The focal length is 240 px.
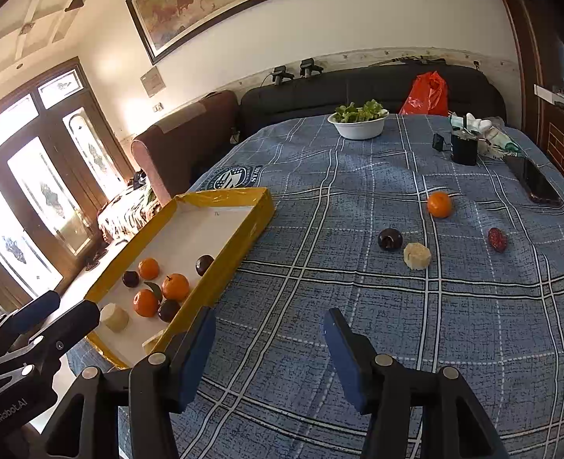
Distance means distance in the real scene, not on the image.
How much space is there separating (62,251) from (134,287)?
2.947m

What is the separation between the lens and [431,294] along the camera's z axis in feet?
0.642

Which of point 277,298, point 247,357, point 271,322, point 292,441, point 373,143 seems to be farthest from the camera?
point 373,143

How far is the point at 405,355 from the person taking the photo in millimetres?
161

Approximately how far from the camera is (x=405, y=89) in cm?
111.1

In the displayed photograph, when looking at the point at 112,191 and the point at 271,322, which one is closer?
the point at 271,322

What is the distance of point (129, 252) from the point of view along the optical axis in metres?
0.369

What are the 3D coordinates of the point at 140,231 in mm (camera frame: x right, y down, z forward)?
(-262, 0, 391)

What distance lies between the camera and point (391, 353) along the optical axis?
16.7 cm

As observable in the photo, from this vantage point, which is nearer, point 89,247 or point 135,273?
point 135,273

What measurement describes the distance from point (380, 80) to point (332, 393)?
1552 mm

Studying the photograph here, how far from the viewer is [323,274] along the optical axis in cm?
25.8

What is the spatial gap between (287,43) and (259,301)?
72.00 inches

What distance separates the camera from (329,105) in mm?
1368

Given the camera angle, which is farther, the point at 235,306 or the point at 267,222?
the point at 267,222

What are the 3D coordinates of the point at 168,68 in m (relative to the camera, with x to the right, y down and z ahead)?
(-1.072, -1.616, 1.771)

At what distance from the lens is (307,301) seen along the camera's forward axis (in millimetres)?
236

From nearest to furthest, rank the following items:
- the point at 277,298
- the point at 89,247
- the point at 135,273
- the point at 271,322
the point at 271,322
the point at 277,298
the point at 135,273
the point at 89,247

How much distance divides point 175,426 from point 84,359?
196 mm

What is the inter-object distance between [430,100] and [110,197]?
347.5cm

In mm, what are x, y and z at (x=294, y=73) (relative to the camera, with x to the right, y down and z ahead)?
(109, -1146, 1500)

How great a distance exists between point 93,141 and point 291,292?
346.5 cm

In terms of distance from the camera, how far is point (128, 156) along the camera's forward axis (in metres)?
2.815
